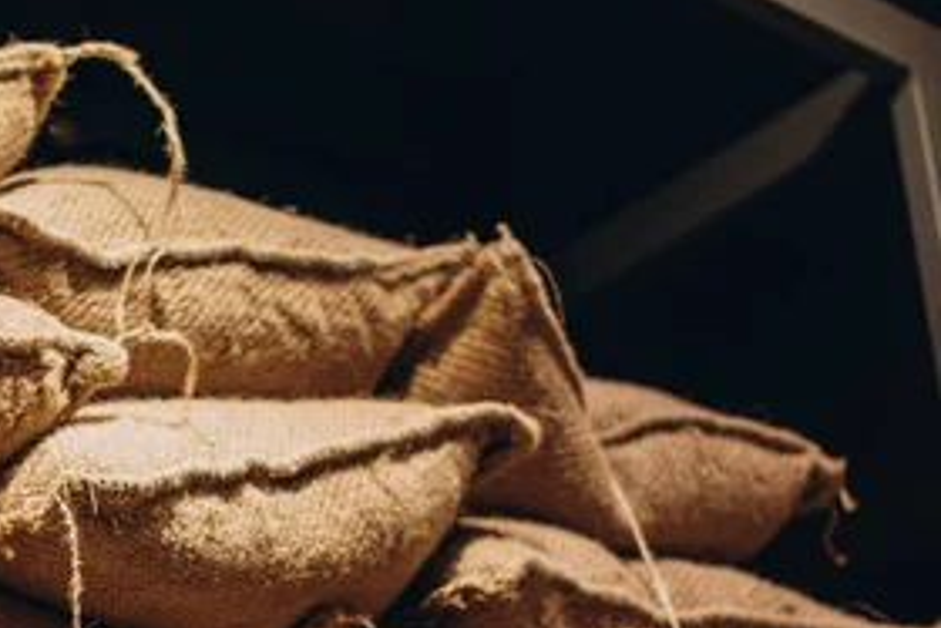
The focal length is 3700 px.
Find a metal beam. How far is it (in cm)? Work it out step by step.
Location: (710, 189)
Edge pixels: (559, 283), (868, 85)
Apparent size = √((868 - 559)² + (283 - 85)²) = 367 px
Actual size ≈ 34.6 cm
Distance = focal length × actual size / apparent size = 3700 × 34.6 / 367 = 348.8 cm
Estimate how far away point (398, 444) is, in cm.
276.6
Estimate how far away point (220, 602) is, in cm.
262.7
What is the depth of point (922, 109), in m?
3.26
